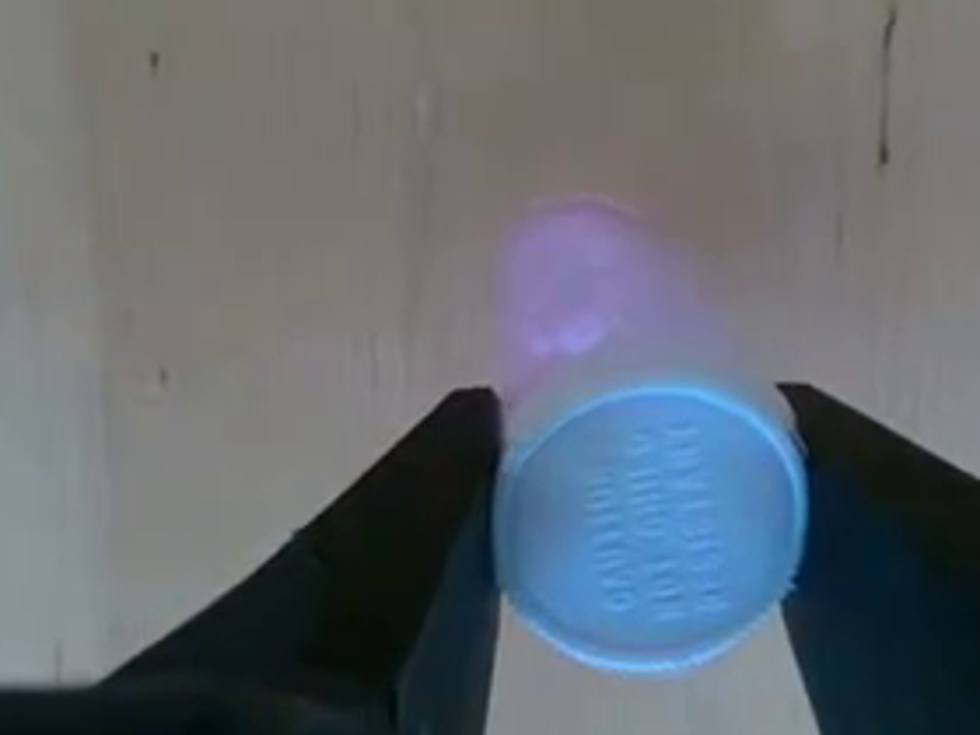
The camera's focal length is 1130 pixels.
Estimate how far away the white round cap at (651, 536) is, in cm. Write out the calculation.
Real size: about 2.4 cm
Edge pixels: (651, 383), (651, 670)
Size in pixels = 670 - 383 = 287 px
Depth = focal length * real size / size in pixels = 1130 * 2.4 / 287 = 9.4 cm
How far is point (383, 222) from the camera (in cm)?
16.7
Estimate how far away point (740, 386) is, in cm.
9.1
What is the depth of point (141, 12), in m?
0.162
